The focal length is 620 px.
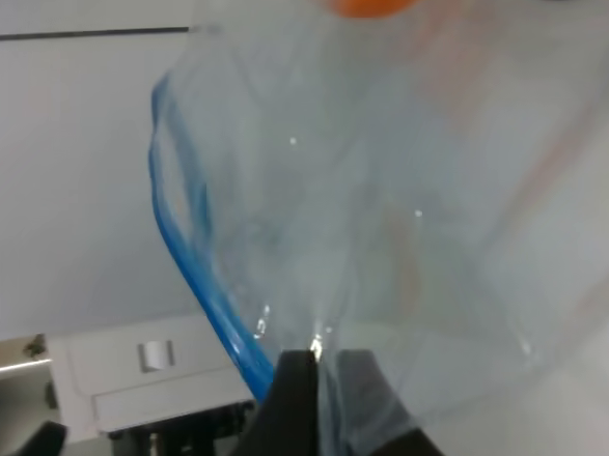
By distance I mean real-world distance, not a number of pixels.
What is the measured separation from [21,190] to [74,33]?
189 millimetres

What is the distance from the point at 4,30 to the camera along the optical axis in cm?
65.7

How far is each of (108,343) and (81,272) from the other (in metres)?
1.178

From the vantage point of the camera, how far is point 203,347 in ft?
6.363

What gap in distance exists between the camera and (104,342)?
6.170 ft

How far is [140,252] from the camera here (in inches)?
31.28

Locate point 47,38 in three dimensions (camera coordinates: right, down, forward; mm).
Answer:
(-271, -199, 668)

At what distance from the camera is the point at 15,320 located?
2.609 feet

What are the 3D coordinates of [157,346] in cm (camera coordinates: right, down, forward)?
(-45.3, 36.5, 192.2)

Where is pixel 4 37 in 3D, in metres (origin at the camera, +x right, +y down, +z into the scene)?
(-0.313, -0.198, 0.661)

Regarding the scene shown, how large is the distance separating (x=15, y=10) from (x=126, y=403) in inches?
62.01

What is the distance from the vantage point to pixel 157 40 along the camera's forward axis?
26.90 inches

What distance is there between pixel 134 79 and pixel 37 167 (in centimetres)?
15.1

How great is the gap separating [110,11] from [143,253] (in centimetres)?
29.0

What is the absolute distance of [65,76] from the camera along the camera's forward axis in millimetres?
684

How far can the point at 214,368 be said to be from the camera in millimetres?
1993

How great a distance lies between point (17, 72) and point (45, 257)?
0.730 ft

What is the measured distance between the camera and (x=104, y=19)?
2.188 feet
